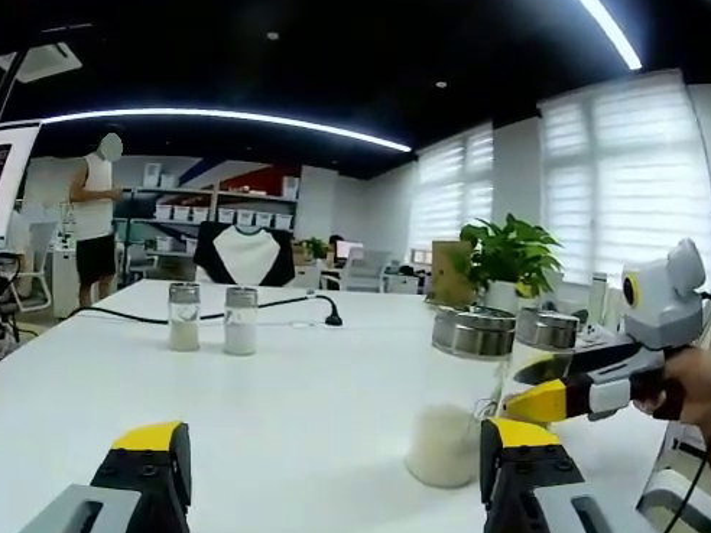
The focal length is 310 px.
Query: Find which of pixel <327, 189> and pixel <255, 436> lies farther from the camera.
Result: Pixel <327, 189>.
Query: what is distance of pixel <244, 250> to the camera
Result: 1.3 m.
Query: What is the depth value of pixel <401, 224>?
Result: 4.7 m.
Query: Distance between pixel <401, 224> and pixel <327, 189> please
Result: 1.6 m.
Query: Not the pixel distance, the real one: how far is pixel <255, 436> from pixel <590, 237>?
Result: 2.7 m.
Query: Estimate the real-world distance between pixel <388, 282> and pixel <244, 250>.
Result: 2.1 m.
Query: What depth does the camera see pixel <268, 444> at?
Result: 0.2 m.
Query: Is pixel <590, 237> nearer the camera than pixel <388, 282> is?
Result: Yes.
